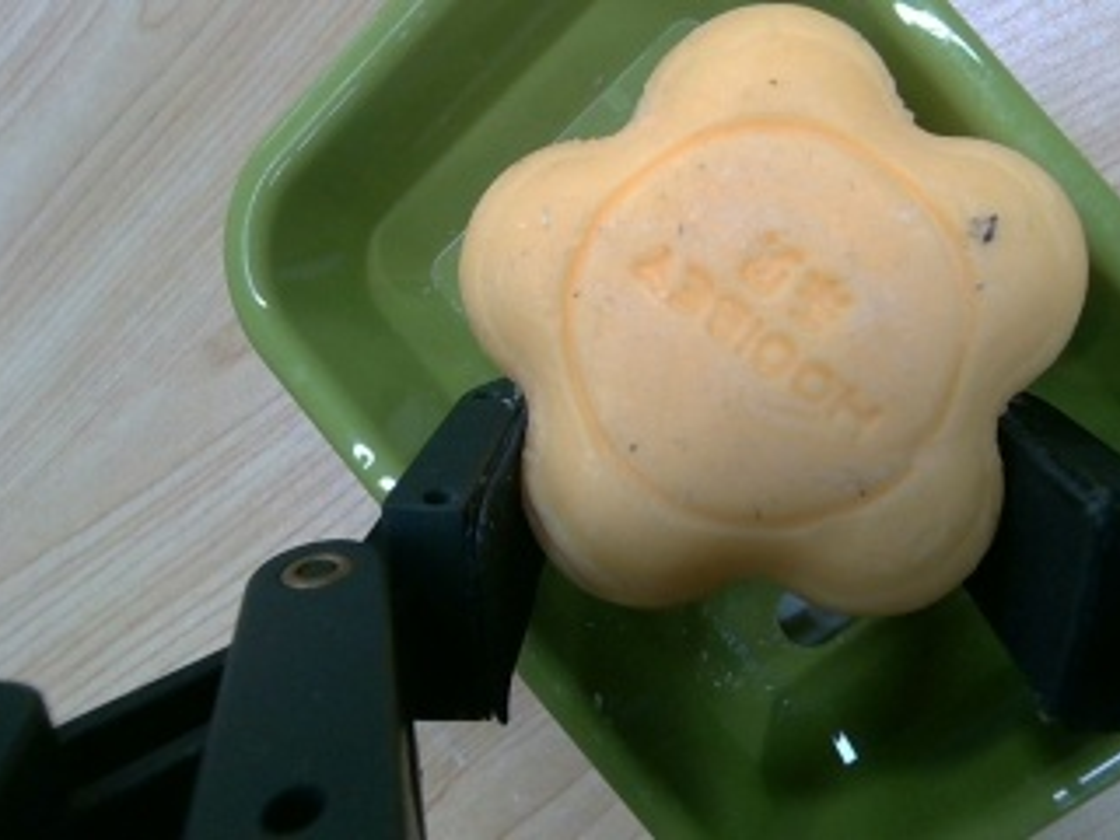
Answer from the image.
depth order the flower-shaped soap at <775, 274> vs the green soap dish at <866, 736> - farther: green soap dish
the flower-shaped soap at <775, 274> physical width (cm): 5.6
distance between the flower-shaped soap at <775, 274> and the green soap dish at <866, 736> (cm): 8.7
